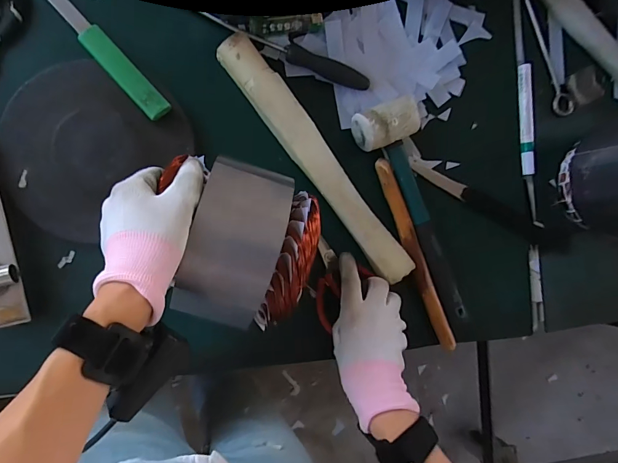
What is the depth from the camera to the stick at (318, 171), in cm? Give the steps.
Edge pixels: (226, 37), (405, 276)
Real span across the view ~ 34.1 cm
Span in the image = sqrt((405 - 226)**2 + (276 - 37)**2) = 299 px
Focal length ~ 380 px
Depth = focal length * real span / span in the image = 380 * 34.1 / 299 = 43.3 cm
